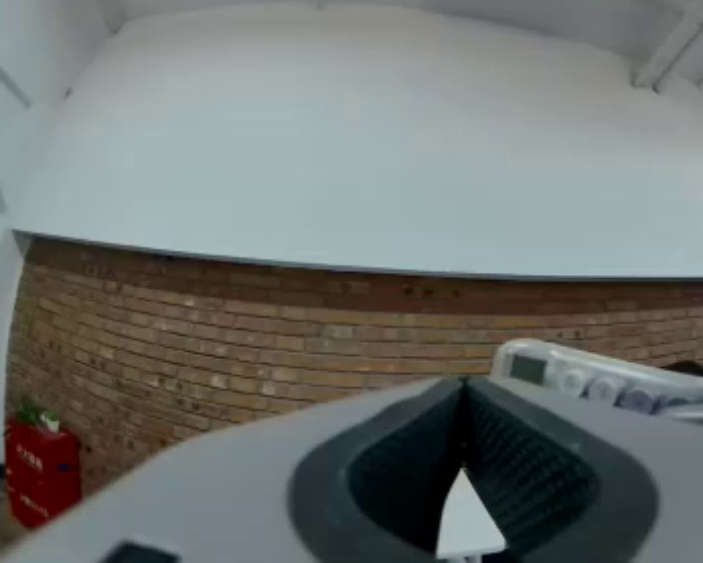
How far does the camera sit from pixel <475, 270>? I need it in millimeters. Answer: Approximately 1028 mm
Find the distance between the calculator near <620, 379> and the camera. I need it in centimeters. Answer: Approximately 11.7 cm
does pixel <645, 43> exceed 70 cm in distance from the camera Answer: Yes
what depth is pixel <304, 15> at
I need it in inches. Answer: Approximately 58.4 in
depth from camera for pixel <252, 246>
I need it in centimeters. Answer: Approximately 117.1 cm
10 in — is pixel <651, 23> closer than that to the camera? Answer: No
